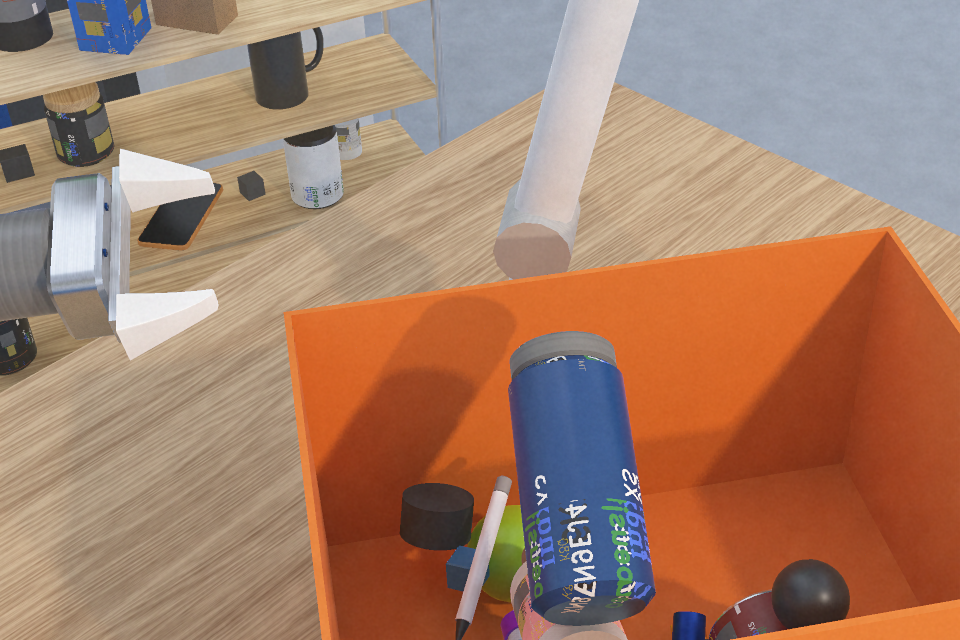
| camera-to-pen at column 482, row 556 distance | 87.7 cm |
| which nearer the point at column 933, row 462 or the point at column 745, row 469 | the point at column 933, row 462 |
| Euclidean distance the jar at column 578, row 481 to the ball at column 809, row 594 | 17.7 cm |
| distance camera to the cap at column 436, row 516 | 90.4 cm |
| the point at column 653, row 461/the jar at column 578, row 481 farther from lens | the point at column 653, row 461 |
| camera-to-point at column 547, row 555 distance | 71.3 cm |
